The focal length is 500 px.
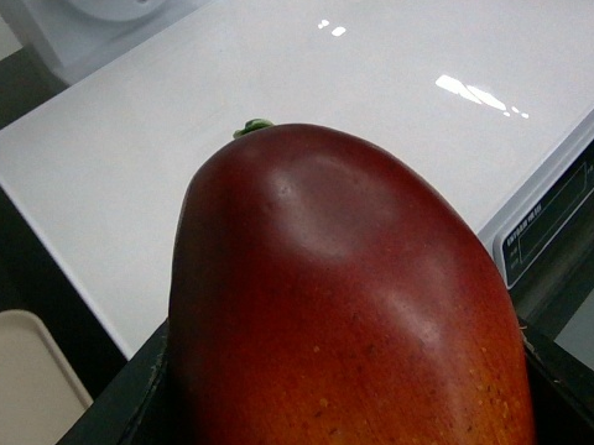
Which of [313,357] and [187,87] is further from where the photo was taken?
[187,87]

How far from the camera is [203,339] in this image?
0.244 feet

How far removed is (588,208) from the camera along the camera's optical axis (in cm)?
32.7

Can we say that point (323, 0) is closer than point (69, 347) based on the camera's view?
No

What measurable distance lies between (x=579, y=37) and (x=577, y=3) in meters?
0.04

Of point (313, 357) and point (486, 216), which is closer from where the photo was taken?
point (313, 357)

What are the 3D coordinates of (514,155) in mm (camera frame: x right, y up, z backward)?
(112, 35, -256)

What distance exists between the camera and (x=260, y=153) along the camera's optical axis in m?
0.09

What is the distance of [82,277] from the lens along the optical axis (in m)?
0.25

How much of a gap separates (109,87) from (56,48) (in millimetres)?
97

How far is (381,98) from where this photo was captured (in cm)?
29.5

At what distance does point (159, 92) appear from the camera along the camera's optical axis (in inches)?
13.36

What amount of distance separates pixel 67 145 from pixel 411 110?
0.22 m

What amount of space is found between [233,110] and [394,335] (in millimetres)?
265

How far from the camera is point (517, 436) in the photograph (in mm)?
70

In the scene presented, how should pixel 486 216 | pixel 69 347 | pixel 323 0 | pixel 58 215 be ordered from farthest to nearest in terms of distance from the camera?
pixel 323 0
pixel 69 347
pixel 58 215
pixel 486 216

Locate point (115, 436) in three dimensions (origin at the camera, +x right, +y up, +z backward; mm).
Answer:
(-24, -28, -65)

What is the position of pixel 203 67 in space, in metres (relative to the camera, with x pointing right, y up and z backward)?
(-0.066, 0.110, -0.347)

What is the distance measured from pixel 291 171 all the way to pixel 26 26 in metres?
0.40

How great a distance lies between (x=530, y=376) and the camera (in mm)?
80

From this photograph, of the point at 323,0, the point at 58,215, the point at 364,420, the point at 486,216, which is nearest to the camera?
the point at 364,420

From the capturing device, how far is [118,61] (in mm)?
369

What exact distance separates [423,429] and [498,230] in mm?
200
